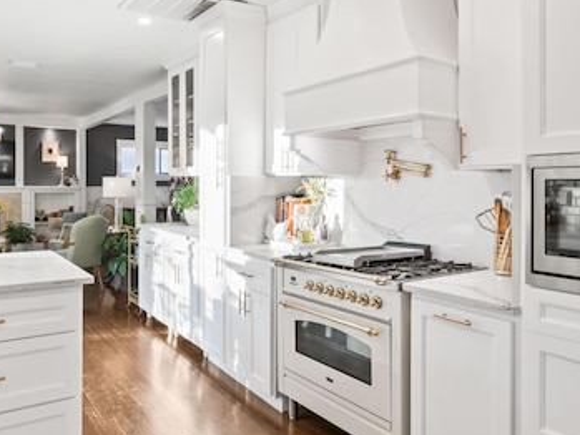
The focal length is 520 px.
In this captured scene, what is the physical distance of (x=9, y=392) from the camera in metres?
2.21

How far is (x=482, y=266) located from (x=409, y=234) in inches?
20.6

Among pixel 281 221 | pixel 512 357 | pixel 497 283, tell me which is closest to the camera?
pixel 512 357

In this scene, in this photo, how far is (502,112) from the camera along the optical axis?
7.16 feet

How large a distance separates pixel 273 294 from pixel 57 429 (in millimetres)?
1334

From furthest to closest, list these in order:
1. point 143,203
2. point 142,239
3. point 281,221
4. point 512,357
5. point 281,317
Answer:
point 143,203 → point 142,239 → point 281,221 → point 281,317 → point 512,357

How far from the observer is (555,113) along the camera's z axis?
171 cm

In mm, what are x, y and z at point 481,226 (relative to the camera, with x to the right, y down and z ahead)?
(969, 41, 2706)

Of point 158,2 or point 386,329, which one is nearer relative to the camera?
point 386,329

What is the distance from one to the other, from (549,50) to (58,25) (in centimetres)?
365

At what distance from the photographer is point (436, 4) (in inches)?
101

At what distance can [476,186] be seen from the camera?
107 inches

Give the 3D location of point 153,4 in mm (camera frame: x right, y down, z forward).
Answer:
(-911, -1430, 3400)

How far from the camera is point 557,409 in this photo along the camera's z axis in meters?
1.76

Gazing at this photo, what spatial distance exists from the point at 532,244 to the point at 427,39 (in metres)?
1.12

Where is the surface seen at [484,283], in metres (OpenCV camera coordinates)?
(0.82, 0.27, 2.27)

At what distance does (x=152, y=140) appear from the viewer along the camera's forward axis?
659 cm

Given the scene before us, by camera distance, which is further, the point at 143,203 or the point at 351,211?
the point at 143,203

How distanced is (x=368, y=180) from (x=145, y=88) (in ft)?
13.8

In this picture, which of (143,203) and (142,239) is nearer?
(142,239)

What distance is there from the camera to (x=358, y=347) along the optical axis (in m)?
2.57

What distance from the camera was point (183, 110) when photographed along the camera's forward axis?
4.73 meters

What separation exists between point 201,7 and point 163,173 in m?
7.10
